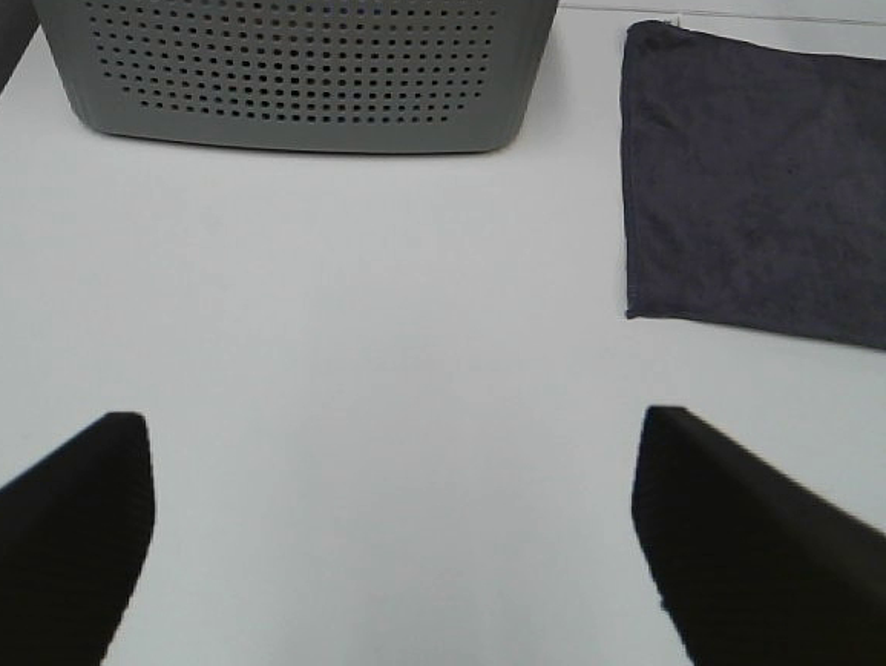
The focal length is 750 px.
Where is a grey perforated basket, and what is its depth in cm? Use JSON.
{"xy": [239, 37], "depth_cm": 46.5}
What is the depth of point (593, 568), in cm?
36.1
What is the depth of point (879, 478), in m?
0.403
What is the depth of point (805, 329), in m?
0.466
